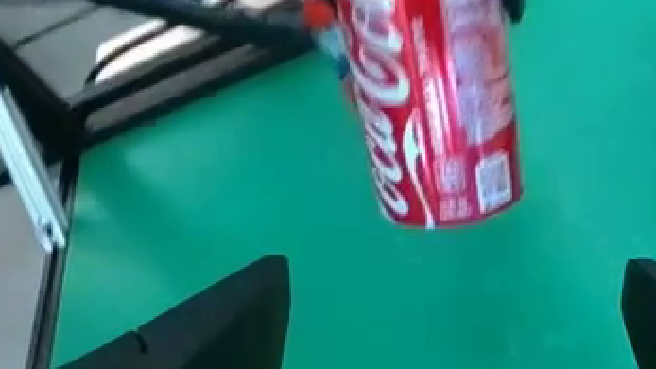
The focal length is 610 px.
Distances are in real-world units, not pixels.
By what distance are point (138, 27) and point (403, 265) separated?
45.3 cm

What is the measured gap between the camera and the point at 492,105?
217 mm

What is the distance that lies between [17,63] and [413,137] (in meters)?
0.44

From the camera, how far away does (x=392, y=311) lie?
366 millimetres

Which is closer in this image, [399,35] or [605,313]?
[399,35]

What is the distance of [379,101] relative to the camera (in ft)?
0.75

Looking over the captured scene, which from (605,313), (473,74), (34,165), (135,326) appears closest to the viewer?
(473,74)

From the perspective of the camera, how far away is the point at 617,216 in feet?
1.12

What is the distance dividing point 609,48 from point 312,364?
30.0cm

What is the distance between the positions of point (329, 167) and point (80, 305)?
21.1cm

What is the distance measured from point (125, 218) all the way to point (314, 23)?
23.3 cm

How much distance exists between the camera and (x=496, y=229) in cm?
37.0

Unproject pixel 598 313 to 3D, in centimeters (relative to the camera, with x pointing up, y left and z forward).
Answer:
(-6.9, -14.5, 31.3)

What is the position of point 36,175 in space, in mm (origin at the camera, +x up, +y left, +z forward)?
(8, 236, 532)

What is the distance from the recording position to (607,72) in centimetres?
40.8

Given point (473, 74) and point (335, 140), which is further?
point (335, 140)

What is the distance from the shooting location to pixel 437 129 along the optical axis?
0.724ft

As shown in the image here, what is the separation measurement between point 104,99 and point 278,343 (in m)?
0.56

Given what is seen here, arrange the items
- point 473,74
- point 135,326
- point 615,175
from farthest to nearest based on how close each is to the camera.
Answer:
point 135,326 > point 615,175 > point 473,74

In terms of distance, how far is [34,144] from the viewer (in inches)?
22.82

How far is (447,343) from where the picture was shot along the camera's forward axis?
339 mm

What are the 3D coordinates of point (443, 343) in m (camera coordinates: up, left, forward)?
(-0.090, -0.066, 0.340)

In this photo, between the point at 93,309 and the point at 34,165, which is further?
the point at 34,165
